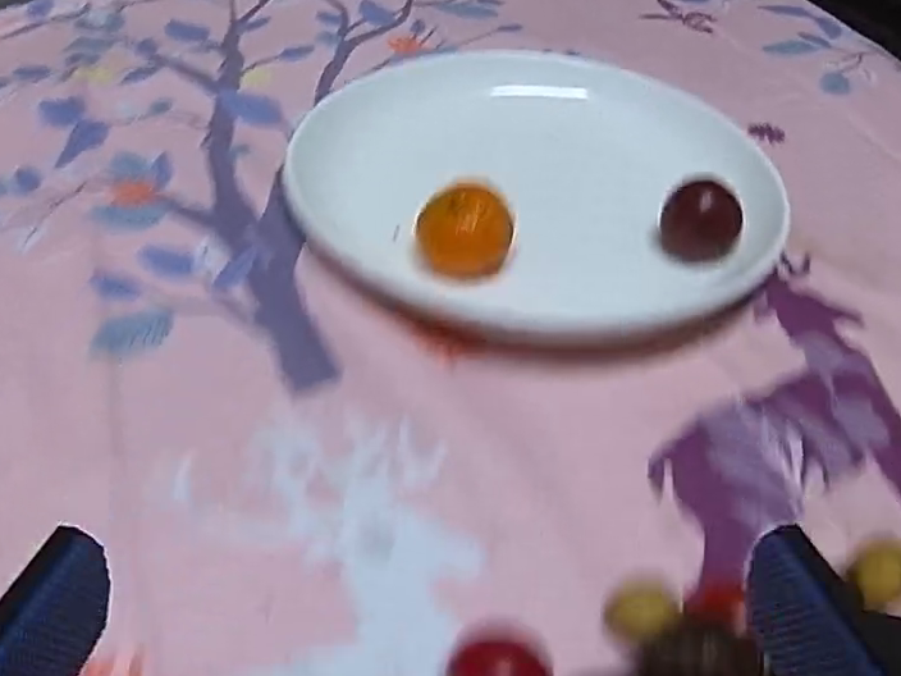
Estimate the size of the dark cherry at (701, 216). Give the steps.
Physical size ~ 3.9 cm
Edges: (701, 178), (701, 261)
Size in pixels = 261 - 178 = 83 px
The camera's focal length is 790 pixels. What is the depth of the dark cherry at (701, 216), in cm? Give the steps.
Depth = focal length * physical size / size in pixels = 790 * 3.9 / 83 = 37.1 cm
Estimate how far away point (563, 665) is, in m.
0.230
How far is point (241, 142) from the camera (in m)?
0.442
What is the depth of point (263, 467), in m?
0.283
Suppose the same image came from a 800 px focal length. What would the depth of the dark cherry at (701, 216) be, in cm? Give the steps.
Depth = focal length * physical size / size in pixels = 800 * 3.9 / 83 = 37.6 cm
